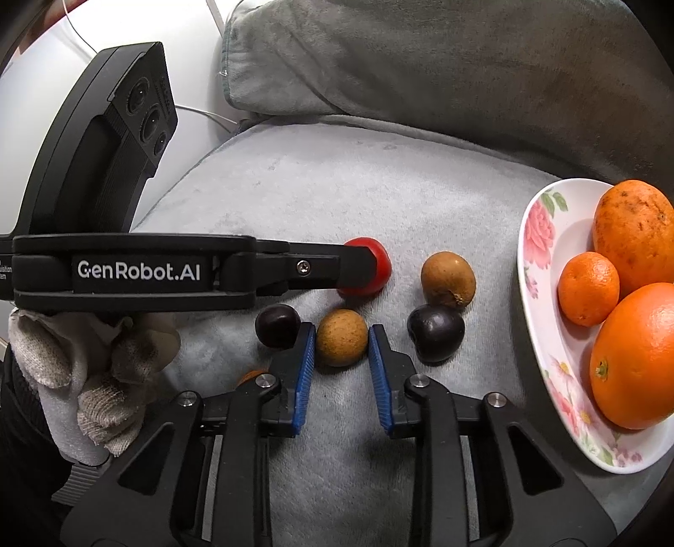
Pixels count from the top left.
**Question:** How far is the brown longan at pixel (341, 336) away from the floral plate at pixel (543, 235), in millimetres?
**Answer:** 118 millimetres

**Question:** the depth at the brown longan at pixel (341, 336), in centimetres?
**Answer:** 11.0 centimetres

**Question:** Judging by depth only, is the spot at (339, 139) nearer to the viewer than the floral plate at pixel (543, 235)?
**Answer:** nope

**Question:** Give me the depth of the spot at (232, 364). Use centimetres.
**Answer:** 13.3 centimetres

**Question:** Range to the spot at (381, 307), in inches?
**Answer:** 5.3 inches

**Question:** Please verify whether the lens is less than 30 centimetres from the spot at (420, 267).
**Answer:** yep

